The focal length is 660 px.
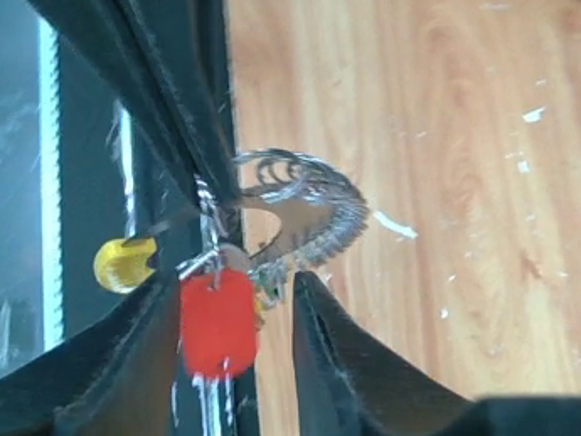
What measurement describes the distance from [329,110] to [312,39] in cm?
6.0

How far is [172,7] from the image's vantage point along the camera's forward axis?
13.5cm

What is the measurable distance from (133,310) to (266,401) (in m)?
0.36

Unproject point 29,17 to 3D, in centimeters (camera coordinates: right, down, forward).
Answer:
(-20.9, -16.0, 51.0)

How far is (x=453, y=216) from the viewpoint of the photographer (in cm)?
48.6

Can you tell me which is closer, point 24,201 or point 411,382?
point 411,382

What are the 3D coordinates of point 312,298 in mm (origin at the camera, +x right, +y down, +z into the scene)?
(4, 15, 123)

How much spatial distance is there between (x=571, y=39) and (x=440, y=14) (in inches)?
4.08

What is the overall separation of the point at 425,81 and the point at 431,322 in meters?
0.18

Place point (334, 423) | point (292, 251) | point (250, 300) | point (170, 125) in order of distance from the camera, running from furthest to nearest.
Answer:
point (292, 251), point (250, 300), point (170, 125), point (334, 423)

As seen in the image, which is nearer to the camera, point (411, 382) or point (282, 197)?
point (411, 382)

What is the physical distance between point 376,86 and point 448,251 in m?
0.14

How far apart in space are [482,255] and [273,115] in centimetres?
18.5

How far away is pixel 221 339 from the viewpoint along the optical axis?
0.18 m

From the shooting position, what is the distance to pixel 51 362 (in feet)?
0.30

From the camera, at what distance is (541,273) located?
1.572 ft

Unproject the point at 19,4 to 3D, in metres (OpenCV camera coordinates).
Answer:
(-0.218, -0.172, 0.512)

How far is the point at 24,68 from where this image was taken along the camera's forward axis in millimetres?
501

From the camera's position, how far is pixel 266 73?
50.6 centimetres

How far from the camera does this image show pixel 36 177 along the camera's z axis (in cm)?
48.5

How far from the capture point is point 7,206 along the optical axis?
0.48 metres

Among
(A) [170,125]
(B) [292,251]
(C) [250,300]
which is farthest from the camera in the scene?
(B) [292,251]

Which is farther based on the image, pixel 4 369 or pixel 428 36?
pixel 428 36
